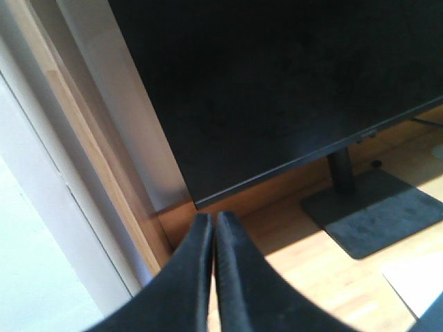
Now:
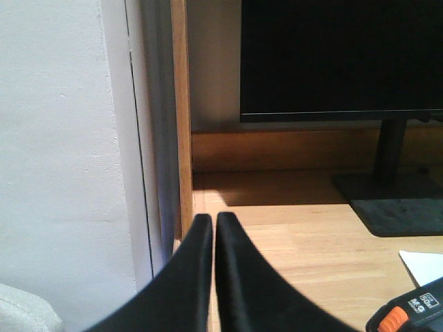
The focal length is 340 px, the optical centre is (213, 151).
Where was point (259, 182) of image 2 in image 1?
hidden
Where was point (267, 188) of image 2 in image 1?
hidden
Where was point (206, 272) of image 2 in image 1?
on the gripper
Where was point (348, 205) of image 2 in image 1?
[324, 232]
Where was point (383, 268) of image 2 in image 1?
[374, 297]
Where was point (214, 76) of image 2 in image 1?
[158, 155]
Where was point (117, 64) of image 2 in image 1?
[60, 219]
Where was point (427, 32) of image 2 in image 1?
[328, 70]
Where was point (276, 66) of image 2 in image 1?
[210, 148]
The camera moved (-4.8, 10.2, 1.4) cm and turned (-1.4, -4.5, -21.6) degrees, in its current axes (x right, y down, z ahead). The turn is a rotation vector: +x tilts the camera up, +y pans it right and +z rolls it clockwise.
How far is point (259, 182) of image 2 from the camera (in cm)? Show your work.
Match in image 1: hidden, so can't triangulate
Estimated depth ~ 62.7 cm
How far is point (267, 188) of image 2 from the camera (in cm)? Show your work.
Match in image 1: hidden, so can't triangulate
Estimated depth ~ 60.7 cm
